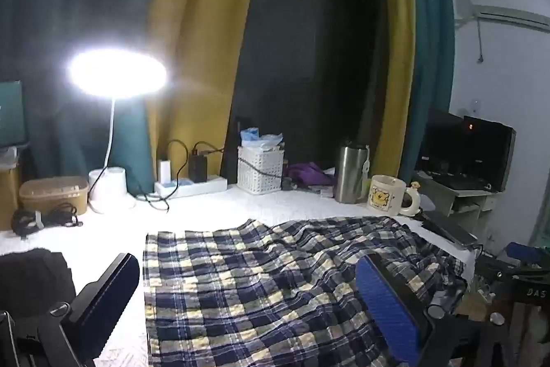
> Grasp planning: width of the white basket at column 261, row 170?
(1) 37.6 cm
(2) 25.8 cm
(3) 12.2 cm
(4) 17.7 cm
(3)
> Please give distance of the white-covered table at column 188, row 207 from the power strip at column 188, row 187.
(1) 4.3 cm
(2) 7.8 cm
(2)
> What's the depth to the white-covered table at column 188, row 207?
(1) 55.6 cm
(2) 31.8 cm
(1)
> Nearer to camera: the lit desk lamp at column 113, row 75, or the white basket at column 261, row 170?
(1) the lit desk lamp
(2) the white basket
(1)
